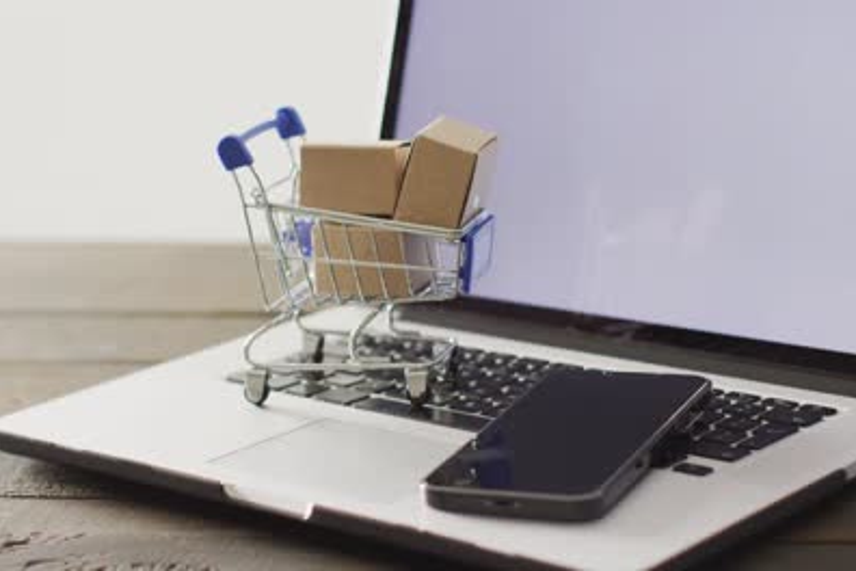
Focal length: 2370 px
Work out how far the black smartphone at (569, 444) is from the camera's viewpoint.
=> The camera is 37.2in from the black smartphone at (569, 444).
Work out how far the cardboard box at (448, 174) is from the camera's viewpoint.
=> The camera is 40.5in from the cardboard box at (448, 174).
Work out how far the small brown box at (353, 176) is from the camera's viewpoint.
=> The camera is 40.8in from the small brown box at (353, 176).
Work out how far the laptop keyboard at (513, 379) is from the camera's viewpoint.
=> The camera is 42.9in from the laptop keyboard at (513, 379).
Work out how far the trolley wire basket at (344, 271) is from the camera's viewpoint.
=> The camera is 41.9in from the trolley wire basket at (344, 271).
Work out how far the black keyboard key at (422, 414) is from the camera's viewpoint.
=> The camera is 41.3in from the black keyboard key at (422, 414).
